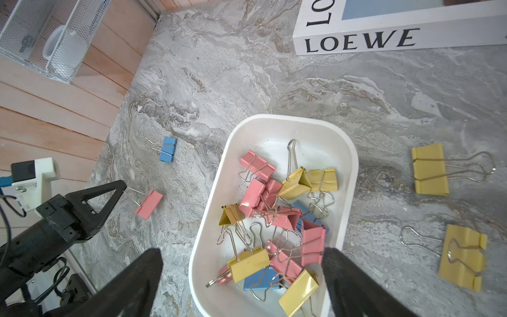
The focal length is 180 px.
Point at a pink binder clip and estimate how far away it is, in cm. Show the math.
Location: (250, 199)
Edges: (244, 213), (260, 181)
Size in the image = sqrt((260 - 244)^2 + (213 - 181)^2) = 36 px
Real size: about 5.0 cm
Distance = focal length * real size / size in the image = 180 * 5.0 / 36 = 25.0 cm
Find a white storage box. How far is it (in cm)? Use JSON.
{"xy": [263, 134], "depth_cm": 28.1}
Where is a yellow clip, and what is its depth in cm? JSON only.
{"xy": [303, 287], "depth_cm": 20.5}
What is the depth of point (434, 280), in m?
0.181
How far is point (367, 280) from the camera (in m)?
0.073
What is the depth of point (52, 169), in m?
0.268
